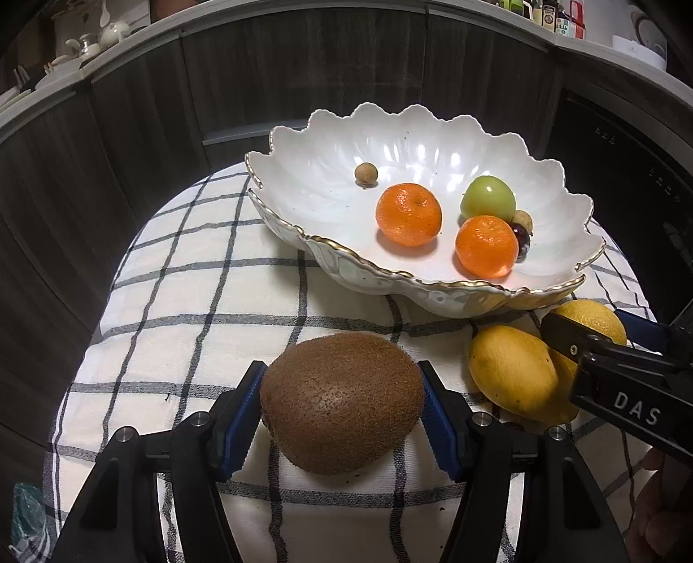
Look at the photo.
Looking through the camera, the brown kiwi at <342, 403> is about 3.1 inches away.
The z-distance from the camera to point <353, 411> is 3.1 inches.
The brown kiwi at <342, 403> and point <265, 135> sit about 29.1 inches from each other.
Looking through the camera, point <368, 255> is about 7.8 inches away.
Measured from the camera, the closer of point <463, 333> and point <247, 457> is point <247, 457>.
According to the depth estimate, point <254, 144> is 25.9 inches from the camera.
